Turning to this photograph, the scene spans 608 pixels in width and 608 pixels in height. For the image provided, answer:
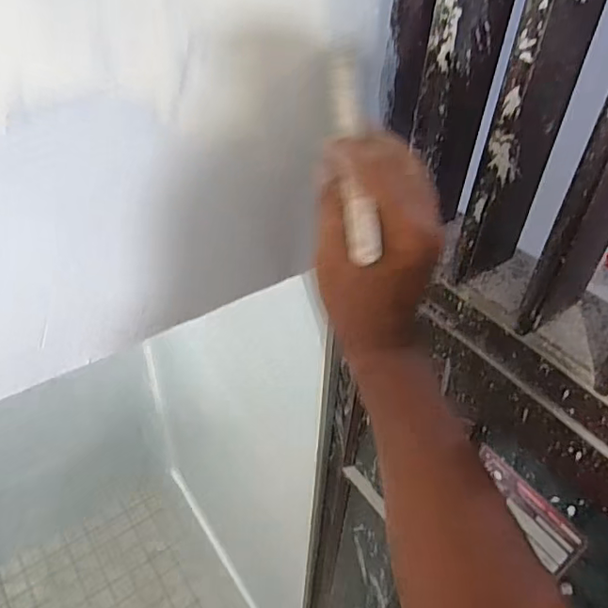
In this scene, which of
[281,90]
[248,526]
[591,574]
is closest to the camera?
[281,90]

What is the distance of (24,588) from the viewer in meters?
2.193

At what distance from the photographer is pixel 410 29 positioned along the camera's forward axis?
0.488 meters

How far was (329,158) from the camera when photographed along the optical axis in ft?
1.209

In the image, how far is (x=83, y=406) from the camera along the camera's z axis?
2.259 metres

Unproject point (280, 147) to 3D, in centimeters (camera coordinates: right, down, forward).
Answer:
(-1.9, -12.3, 42.1)

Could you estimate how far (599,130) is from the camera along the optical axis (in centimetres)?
34.0

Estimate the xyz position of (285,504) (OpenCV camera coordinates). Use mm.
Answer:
(-64, 704, 1907)

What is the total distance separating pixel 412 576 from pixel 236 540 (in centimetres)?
175.9

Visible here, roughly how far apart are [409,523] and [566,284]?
0.232m

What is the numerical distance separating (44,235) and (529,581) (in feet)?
1.232

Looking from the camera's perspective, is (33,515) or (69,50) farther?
(33,515)

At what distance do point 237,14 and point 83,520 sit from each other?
7.990 ft

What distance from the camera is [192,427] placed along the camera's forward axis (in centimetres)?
197.0

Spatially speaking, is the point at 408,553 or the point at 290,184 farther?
the point at 290,184

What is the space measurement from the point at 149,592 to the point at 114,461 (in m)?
0.546

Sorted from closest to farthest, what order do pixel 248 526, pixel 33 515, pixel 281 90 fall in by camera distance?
pixel 281 90, pixel 248 526, pixel 33 515

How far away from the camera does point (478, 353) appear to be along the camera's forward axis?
0.498 metres

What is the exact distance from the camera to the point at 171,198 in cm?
40.8

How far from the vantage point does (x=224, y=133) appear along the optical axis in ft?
1.309

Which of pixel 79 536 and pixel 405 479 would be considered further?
pixel 79 536

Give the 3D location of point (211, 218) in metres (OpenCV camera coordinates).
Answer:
(-0.075, -0.069, 0.434)

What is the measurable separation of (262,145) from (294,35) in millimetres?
82
